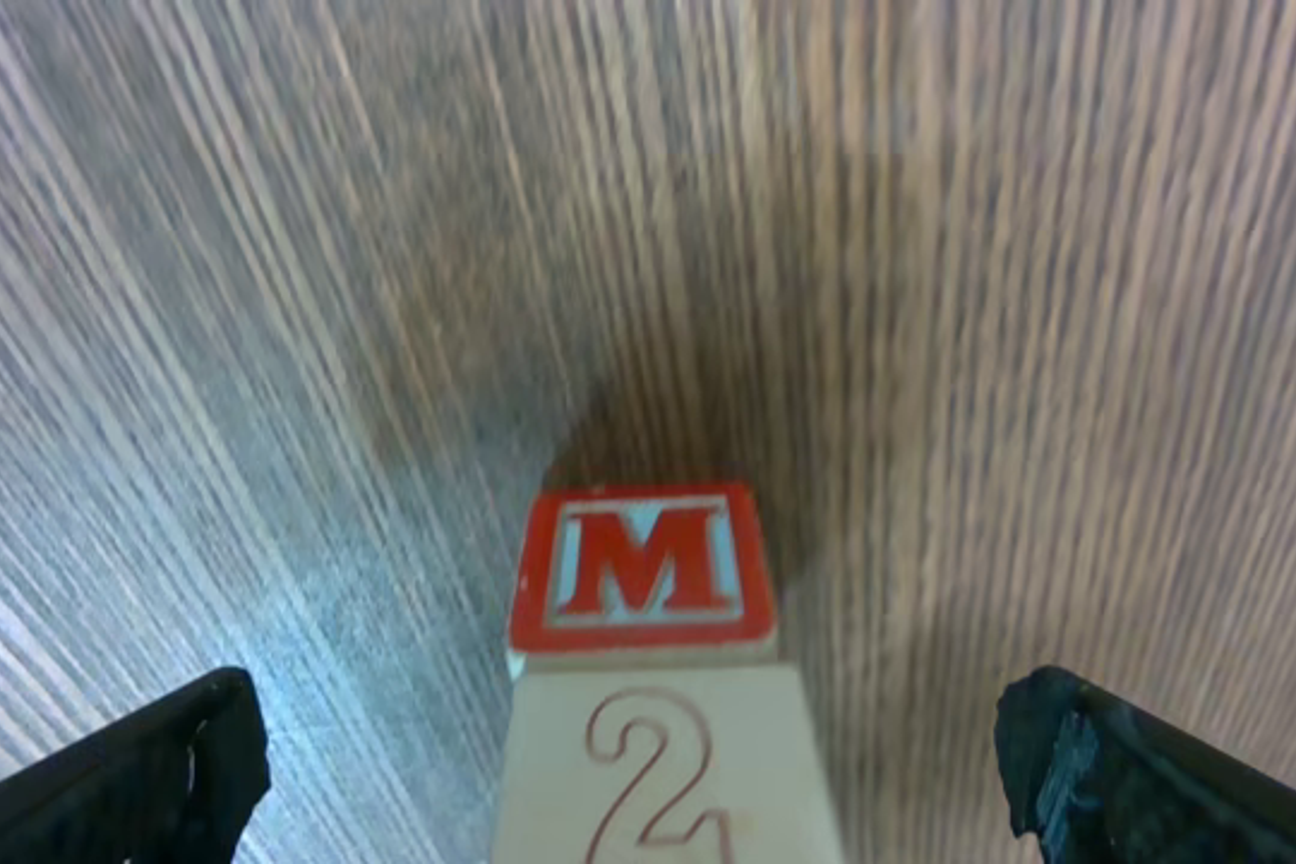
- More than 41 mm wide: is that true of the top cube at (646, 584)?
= No
